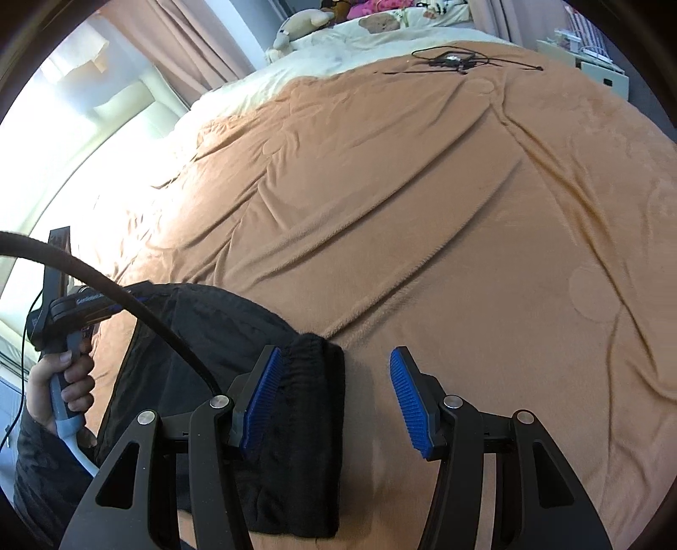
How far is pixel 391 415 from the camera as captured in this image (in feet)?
0.511

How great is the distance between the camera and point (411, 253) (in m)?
0.226

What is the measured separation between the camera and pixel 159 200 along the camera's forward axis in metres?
0.642

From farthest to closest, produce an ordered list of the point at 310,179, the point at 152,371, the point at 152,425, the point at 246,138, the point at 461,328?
the point at 246,138, the point at 310,179, the point at 152,371, the point at 461,328, the point at 152,425

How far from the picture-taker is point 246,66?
1089 millimetres

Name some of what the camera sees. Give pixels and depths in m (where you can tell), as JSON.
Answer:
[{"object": "black pants", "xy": [274, 425]}, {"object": "tan blanket", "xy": [423, 211], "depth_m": 0.242}]

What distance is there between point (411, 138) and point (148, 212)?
2.420 ft

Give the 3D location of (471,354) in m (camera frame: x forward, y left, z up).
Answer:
(0.161, -0.091, -0.046)

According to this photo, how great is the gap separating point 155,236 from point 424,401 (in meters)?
0.670

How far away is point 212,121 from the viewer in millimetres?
778

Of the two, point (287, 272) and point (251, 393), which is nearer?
point (251, 393)

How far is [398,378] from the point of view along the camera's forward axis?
99 mm

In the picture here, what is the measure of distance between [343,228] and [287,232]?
69mm

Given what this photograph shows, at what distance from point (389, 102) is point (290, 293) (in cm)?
36.1

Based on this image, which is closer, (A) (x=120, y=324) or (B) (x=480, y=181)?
(B) (x=480, y=181)

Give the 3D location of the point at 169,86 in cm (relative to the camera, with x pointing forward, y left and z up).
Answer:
(106.1, 101.3, 121.9)

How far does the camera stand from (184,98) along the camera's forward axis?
116.6 cm

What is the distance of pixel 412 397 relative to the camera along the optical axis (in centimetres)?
8.2
